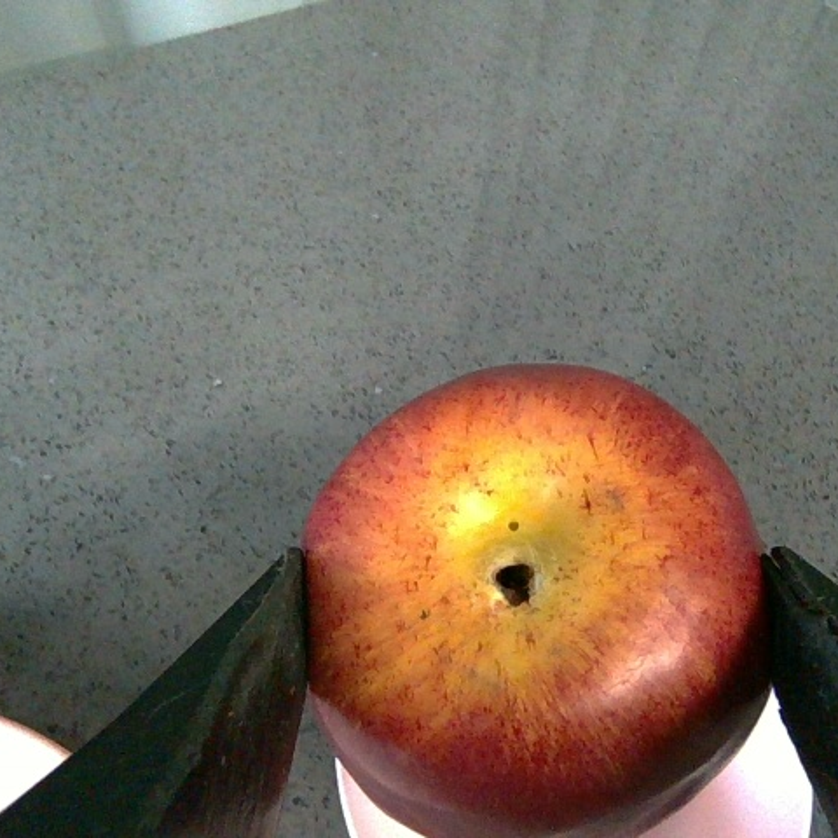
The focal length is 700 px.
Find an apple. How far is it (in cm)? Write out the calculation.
Pixel: (538, 624)
Opposite edges: (309, 614), (761, 591)
Size in pixels = √((761 - 309)² + (614 - 591)²) = 453 px
Real size ≈ 5.8 cm
Distance from the camera = focal length · real size / size in pixels = 700 · 5.8 / 453 = 9.0 cm
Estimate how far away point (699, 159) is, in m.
0.349
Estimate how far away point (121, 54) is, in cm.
35.5
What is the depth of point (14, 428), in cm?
24.0
